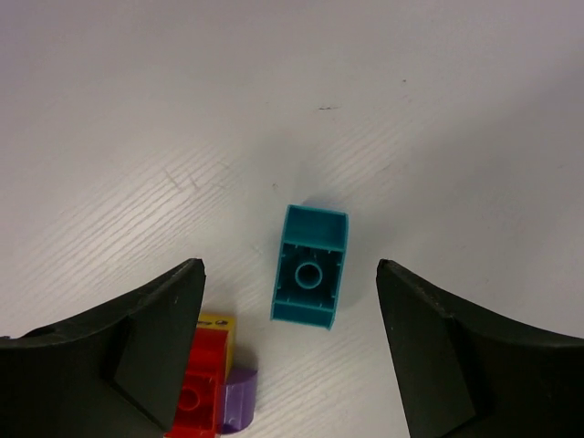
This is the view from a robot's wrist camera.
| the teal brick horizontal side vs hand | right |
